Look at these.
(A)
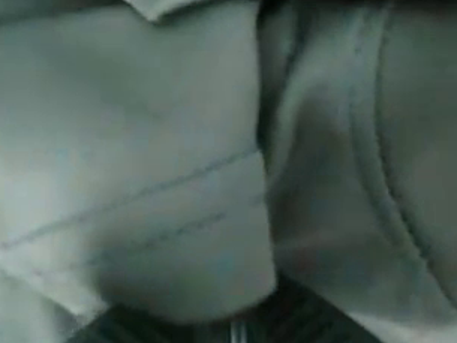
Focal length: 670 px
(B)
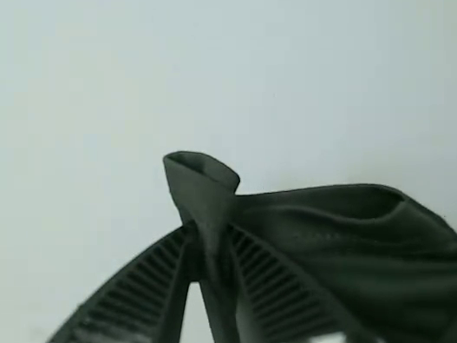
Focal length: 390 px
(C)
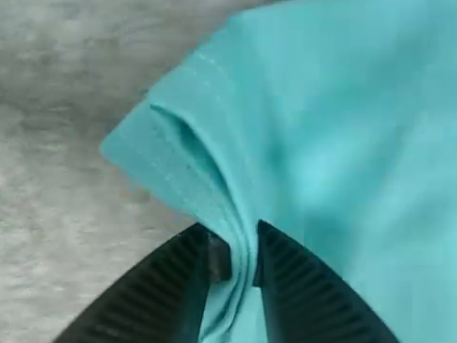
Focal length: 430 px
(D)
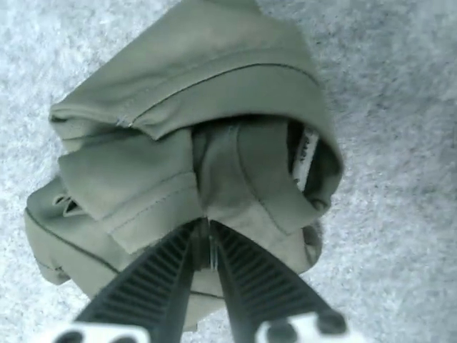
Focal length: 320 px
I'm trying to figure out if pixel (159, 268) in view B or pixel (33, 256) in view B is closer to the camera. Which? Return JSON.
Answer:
{"estimate": "pixel (159, 268) in view B"}
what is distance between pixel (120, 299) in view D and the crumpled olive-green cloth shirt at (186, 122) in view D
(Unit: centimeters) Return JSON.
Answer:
{"estimate_cm": 7.0}
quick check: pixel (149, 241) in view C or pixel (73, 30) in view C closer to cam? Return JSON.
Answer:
{"estimate": "pixel (73, 30) in view C"}
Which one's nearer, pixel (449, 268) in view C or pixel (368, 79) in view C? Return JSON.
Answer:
{"estimate": "pixel (368, 79) in view C"}
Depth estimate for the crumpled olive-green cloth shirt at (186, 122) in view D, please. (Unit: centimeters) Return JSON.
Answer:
{"estimate_cm": 12.8}
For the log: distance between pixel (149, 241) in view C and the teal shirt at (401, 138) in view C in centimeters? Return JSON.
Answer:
{"estimate_cm": 9.1}
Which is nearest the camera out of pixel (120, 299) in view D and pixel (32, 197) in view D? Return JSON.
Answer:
{"estimate": "pixel (120, 299) in view D"}
